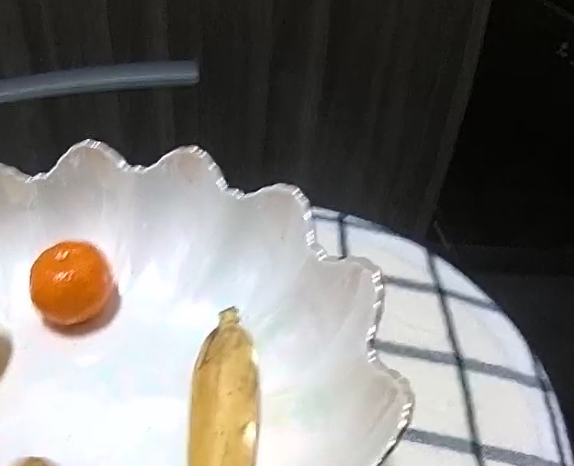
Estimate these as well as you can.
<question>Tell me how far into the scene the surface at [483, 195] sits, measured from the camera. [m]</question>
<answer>0.729 m or so.</answer>
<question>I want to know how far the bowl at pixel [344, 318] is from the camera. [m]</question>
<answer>Somewhere near 0.220 m.</answer>
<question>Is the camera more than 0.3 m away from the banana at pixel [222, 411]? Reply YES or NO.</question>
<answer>NO.</answer>
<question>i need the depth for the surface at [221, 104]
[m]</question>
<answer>Maybe 0.743 m.</answer>
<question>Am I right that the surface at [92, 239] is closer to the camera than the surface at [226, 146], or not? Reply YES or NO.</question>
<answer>YES.</answer>
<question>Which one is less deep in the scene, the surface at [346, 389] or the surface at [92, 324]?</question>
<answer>Going with the surface at [346, 389].</answer>
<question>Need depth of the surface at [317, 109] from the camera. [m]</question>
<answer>Estimated at 0.770 m.</answer>
